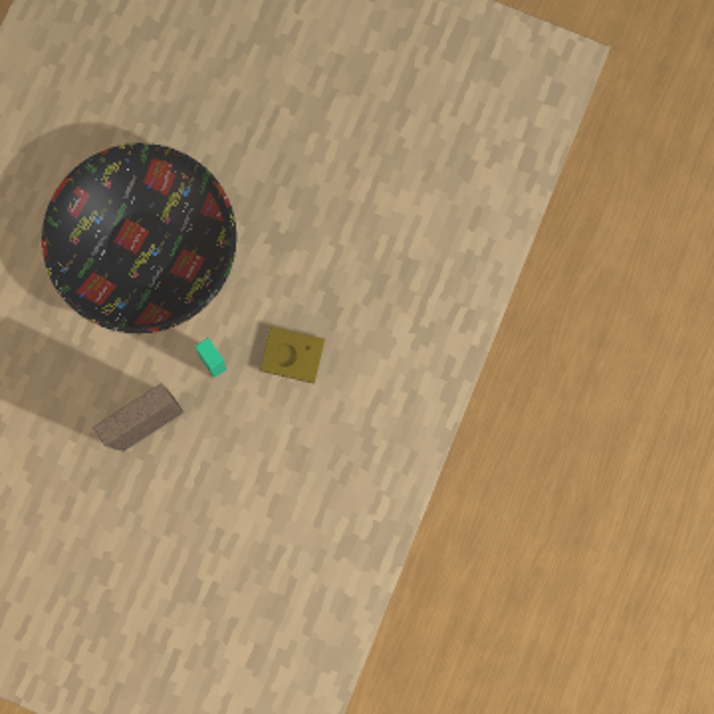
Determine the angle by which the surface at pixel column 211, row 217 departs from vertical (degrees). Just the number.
49
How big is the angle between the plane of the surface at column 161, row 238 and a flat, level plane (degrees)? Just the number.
0
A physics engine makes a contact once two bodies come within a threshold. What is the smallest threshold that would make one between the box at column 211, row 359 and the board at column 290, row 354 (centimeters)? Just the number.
3.6
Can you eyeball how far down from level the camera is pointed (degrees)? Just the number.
81
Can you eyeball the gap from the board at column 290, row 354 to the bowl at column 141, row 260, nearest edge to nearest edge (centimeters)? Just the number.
7.2
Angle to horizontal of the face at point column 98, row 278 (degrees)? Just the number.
33
